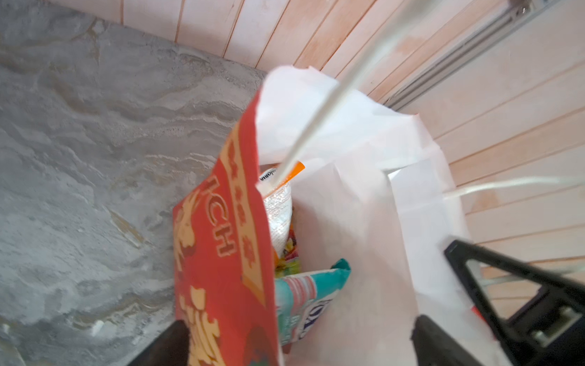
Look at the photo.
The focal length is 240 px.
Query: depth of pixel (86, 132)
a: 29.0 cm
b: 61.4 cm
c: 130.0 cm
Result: a
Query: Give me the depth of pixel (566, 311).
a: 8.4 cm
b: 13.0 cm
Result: b
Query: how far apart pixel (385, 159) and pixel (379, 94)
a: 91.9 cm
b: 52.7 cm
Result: b
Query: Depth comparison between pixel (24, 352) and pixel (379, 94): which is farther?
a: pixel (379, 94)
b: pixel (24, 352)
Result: a
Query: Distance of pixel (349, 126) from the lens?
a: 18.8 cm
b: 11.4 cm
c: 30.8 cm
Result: a
